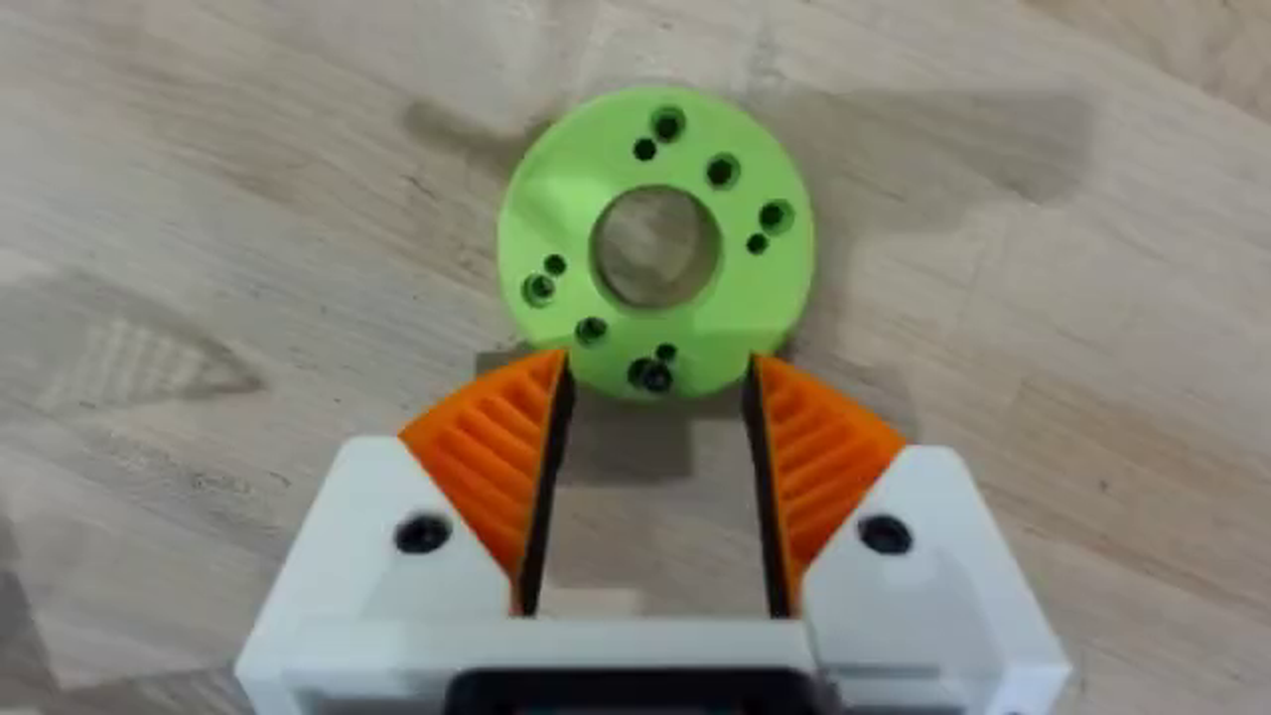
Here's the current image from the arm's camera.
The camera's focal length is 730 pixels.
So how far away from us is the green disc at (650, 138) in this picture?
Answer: 19.5 centimetres
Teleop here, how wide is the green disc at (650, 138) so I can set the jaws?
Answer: 8.7 centimetres
